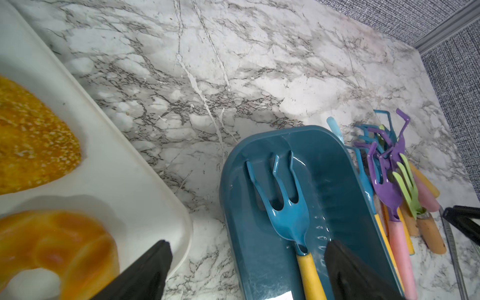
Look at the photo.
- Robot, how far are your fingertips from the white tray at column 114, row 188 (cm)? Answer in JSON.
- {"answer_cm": 13.9}
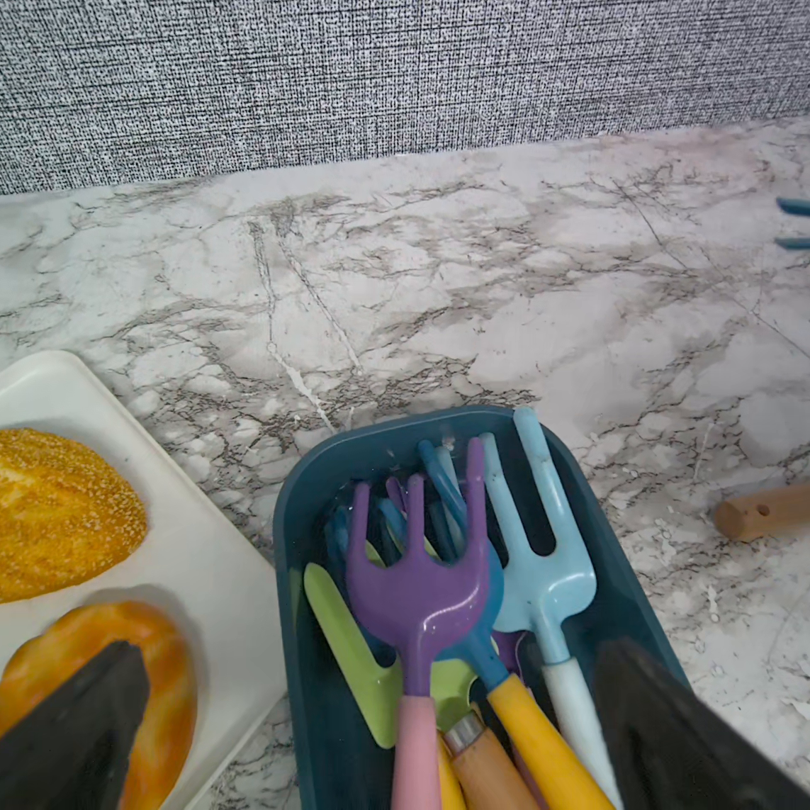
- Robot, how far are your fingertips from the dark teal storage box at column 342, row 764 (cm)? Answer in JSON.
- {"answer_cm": 17.4}
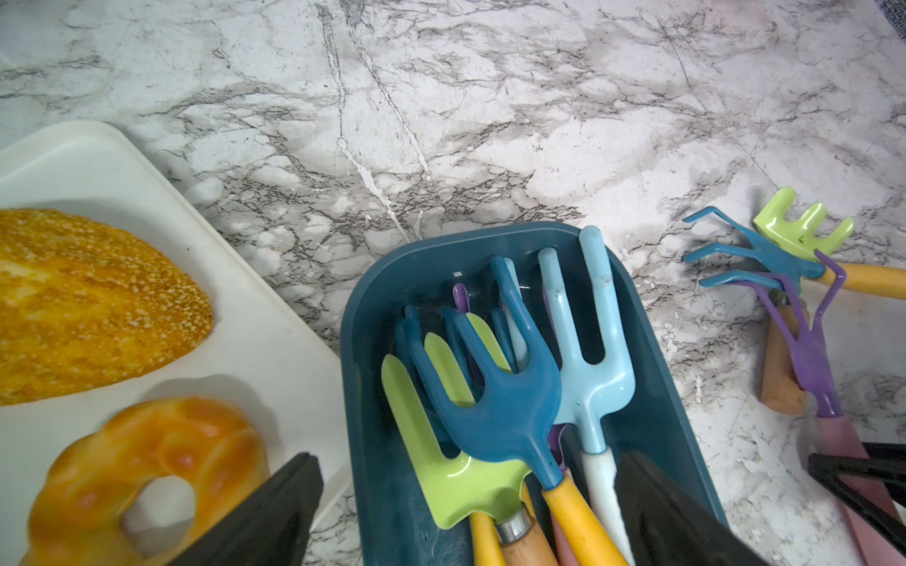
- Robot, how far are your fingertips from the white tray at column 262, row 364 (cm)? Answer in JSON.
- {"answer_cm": 16.2}
